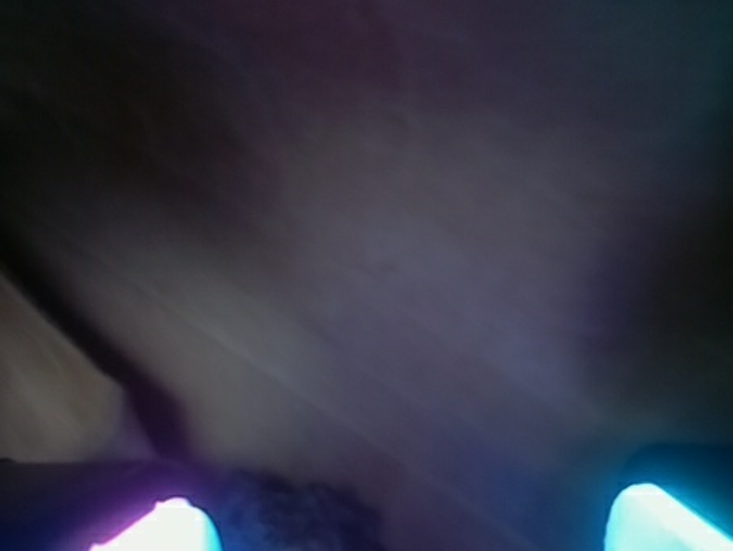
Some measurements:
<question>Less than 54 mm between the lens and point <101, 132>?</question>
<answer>no</answer>
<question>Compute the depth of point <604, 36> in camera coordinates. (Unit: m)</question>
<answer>Point <604, 36> sits about 0.092 m away.</answer>
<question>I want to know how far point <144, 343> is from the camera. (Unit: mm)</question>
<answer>About 92 mm from the camera.</answer>
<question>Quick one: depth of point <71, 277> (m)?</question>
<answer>Close to 0.094 m.</answer>
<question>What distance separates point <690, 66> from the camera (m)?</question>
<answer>Point <690, 66> sits about 0.089 m away.</answer>
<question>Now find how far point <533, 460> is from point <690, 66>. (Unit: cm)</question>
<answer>They're about 7.4 cm apart.</answer>
